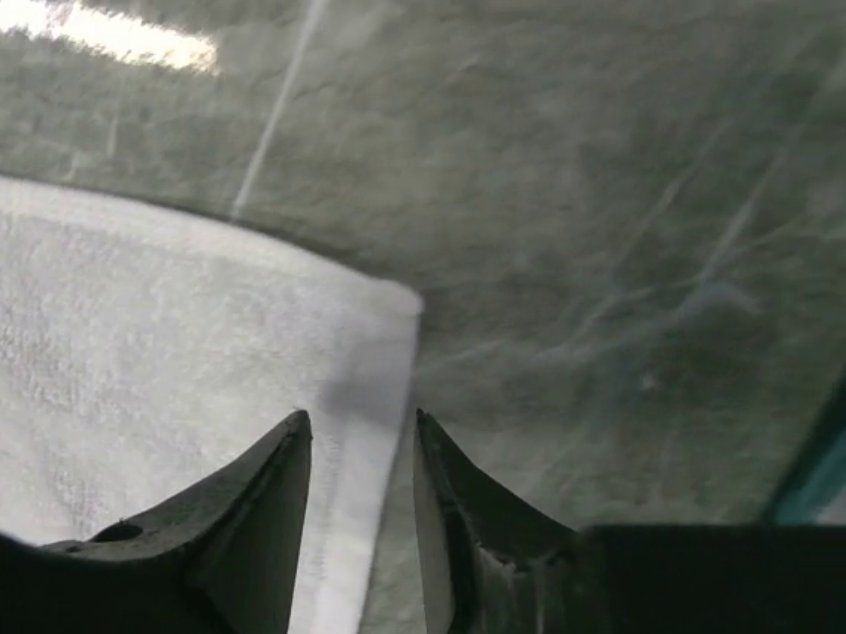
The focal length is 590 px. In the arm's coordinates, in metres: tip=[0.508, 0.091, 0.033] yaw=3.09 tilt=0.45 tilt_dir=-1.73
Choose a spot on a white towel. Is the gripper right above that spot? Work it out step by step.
White towel: pixel (94, 346)
Spot straight below the gripper: (359, 394)
Error right in the picture: about -0.070 m
Error up in the picture: about 0.017 m
Picture right, in the arm's axes = (cos(yaw), sin(yaw)) = (cos(3.09), sin(3.09)) = (-0.999, 0.052)
Picture up, in the arm's axes = (-sin(yaw), cos(yaw)) = (-0.052, -0.999)
Move = error right * picture right + error up * picture up = -0.070 * (-0.999, 0.052) + 0.017 * (-0.052, -0.999) = (0.069, -0.021) m
New position = tip + move = (0.508, 0.091) + (0.069, -0.021) = (0.577, 0.070) m
Distance to move = sqrt(0.069^2 + (-0.021)^2) = 0.072 m
Lined up (within 0.02 m)? 0.072 >= 0.02, so no
